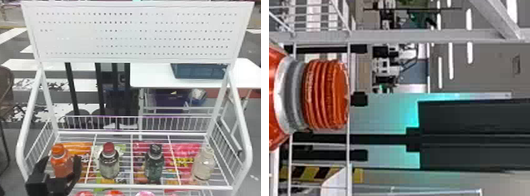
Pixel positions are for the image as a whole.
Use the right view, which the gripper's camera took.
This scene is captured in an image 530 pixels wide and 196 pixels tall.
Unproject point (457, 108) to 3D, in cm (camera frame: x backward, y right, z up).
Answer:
(-131.4, 26.5, -4.9)

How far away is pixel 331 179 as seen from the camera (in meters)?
1.058

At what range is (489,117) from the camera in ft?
4.236

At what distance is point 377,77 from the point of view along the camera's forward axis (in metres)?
8.407

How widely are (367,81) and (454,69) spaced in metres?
2.235

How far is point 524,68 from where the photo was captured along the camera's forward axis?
381.8 centimetres

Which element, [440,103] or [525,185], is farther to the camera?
[525,185]

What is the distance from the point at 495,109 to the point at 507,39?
99.1 cm

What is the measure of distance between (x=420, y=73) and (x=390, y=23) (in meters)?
1.853

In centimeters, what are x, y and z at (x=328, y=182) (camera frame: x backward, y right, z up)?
(-101.2, -27.1, -32.2)

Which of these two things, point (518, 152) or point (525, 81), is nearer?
point (518, 152)

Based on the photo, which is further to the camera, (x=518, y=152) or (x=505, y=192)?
(x=505, y=192)

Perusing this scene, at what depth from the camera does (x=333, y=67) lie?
134 mm

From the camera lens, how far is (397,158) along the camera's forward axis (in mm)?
2003

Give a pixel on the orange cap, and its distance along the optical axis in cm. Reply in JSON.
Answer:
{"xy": [327, 94], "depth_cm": 12.9}

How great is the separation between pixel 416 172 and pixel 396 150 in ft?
0.695

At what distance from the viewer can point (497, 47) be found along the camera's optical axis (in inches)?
181.52

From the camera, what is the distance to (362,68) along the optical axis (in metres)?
7.071
